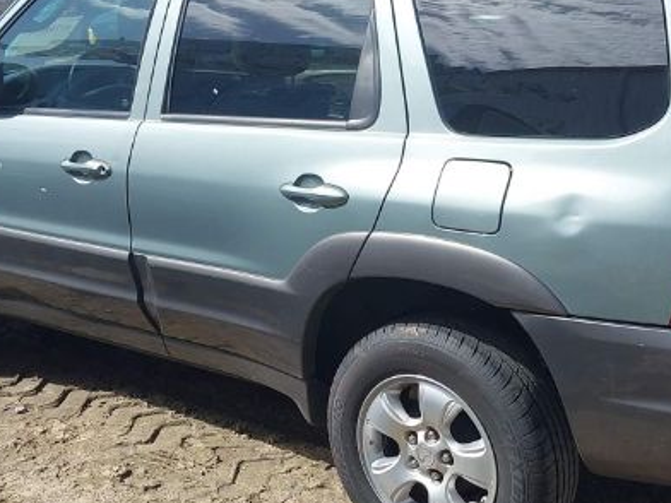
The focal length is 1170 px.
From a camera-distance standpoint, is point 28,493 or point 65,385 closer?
point 28,493

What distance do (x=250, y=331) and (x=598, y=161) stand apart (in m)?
1.35

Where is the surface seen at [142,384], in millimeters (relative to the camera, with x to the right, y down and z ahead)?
(-833, 575, 5028)

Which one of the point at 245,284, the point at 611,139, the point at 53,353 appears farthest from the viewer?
the point at 53,353

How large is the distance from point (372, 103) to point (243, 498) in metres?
1.48

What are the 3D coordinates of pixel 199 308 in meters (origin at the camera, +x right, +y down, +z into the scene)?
(-0.46, 0.19, 3.94)

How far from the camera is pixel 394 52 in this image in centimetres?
338

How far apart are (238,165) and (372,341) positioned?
0.73 m

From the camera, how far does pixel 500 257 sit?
3.08m

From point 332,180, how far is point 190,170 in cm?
61

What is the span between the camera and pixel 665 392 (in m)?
2.92

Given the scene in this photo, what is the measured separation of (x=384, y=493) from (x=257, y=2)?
5.28 ft

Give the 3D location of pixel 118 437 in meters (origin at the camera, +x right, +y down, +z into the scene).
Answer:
(-0.84, 0.72, 4.51)

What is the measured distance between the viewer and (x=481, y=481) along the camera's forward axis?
10.8 feet

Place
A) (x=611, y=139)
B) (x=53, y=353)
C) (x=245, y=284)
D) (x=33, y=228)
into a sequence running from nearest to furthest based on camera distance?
(x=611, y=139) < (x=245, y=284) < (x=33, y=228) < (x=53, y=353)

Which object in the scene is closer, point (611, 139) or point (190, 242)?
point (611, 139)

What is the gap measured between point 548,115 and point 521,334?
0.61m

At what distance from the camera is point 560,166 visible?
3.01 m

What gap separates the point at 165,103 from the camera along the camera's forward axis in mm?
3982

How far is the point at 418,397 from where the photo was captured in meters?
3.40

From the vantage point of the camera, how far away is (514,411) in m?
3.14

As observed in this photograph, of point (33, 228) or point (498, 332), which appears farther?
point (33, 228)

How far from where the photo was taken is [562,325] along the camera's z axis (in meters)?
3.03
